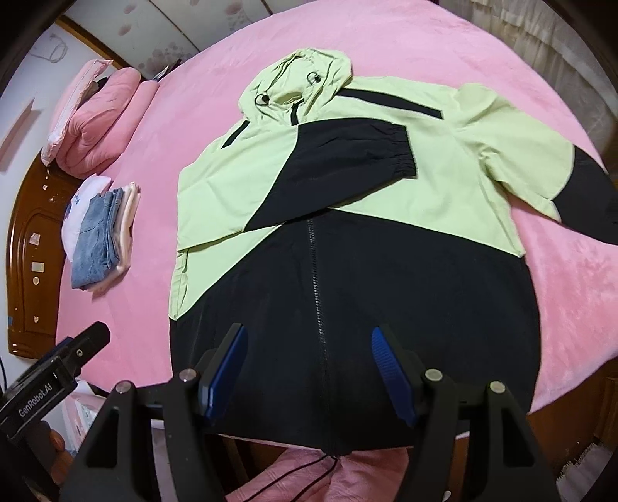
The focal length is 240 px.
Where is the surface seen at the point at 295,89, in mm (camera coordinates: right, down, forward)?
(-27, -362, 384)

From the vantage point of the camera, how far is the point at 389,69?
33.7 centimetres

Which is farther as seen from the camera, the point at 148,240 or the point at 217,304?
the point at 148,240

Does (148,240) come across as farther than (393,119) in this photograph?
Yes

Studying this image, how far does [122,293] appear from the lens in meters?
0.47

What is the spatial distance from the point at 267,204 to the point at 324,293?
0.522ft

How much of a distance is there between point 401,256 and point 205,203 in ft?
1.12

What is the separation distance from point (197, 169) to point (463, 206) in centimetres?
49.3

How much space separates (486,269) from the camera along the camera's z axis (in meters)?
0.22

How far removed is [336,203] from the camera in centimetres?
30.8

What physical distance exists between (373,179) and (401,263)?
11.9 centimetres

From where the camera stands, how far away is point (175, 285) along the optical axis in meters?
0.39

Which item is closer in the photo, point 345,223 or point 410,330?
point 410,330

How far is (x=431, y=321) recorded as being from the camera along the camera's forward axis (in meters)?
0.24

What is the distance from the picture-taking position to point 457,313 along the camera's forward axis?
0.23 metres

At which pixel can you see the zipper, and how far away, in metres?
(314, 278), 0.299 metres

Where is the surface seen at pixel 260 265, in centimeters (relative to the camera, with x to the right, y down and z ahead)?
(-6.7, -0.1, 33.2)

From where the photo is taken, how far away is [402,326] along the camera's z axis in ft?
0.81
